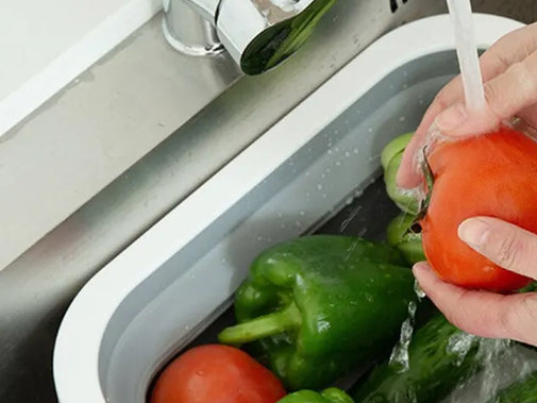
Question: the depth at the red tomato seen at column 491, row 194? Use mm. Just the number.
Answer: 788

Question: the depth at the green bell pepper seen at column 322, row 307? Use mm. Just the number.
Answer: 915

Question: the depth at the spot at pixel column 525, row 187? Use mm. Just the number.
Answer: 793

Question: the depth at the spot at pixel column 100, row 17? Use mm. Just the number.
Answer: 905

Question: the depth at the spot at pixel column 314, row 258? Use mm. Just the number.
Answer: 923

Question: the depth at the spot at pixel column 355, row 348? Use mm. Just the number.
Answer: 931

